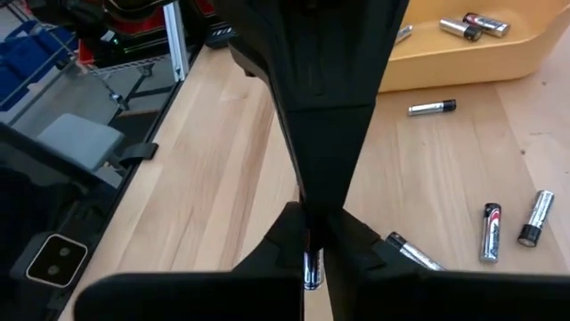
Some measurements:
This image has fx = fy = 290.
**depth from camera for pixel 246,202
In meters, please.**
0.289 meters

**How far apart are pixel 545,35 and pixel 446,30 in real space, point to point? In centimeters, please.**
12.5 centimeters

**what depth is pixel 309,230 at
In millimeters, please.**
88 millimeters

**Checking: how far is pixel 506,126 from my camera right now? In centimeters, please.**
24.8 centimeters

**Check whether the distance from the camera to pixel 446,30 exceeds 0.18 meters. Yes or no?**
yes

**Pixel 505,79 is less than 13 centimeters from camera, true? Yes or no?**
no

